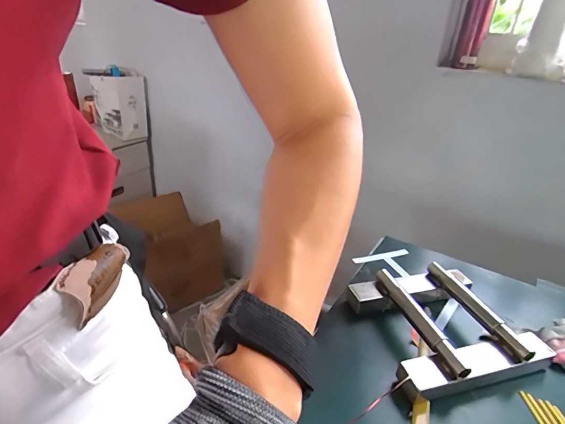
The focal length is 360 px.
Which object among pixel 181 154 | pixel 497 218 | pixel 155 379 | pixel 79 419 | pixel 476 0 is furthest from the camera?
pixel 181 154

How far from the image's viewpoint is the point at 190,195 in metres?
1.585

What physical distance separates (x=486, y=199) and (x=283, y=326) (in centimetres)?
136.2

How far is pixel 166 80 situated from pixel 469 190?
1247mm

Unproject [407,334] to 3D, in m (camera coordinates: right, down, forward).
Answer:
(0.173, 0.169, 0.502)

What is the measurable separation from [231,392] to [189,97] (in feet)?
4.642

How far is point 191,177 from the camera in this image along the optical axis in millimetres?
1543

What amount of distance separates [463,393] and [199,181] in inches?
51.06

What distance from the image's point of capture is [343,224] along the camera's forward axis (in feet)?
0.744

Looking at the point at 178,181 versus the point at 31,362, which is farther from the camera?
the point at 178,181

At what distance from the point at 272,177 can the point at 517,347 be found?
382 mm

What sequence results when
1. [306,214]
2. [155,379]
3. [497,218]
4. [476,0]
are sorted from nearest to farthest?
1. [306,214]
2. [155,379]
3. [476,0]
4. [497,218]

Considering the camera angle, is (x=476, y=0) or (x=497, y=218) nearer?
(x=476, y=0)

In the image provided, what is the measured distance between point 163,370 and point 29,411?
0.165 metres

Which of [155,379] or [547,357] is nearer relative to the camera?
[155,379]

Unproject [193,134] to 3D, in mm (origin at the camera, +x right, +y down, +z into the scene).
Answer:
(-365, -316, 1474)

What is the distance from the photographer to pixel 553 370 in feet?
1.504

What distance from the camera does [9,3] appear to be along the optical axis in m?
0.130

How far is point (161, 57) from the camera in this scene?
1.386 metres

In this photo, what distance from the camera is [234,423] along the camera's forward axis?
15.4cm

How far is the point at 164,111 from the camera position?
148.8 cm

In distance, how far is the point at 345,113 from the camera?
0.846ft

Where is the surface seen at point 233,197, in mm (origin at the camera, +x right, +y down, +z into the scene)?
(-203, -61, 1486)
